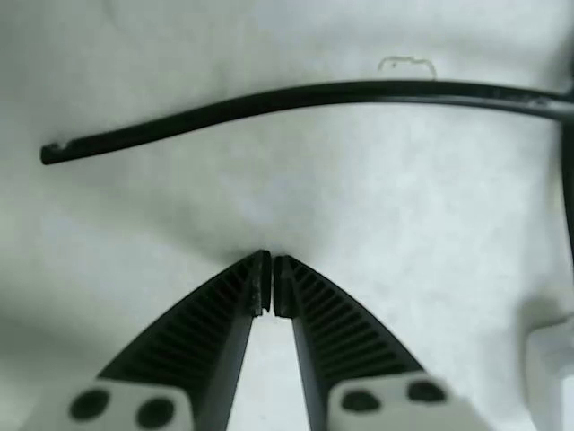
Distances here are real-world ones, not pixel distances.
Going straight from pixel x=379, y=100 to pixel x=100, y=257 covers 92mm.
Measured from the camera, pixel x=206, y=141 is 105mm away.
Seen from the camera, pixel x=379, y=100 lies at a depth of 95mm.
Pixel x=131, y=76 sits 99mm from the camera.
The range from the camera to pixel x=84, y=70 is 99mm.
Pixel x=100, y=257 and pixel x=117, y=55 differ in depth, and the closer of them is pixel x=117, y=55.
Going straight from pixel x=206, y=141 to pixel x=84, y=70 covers 33mm.
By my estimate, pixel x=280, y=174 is 109mm from the camera.
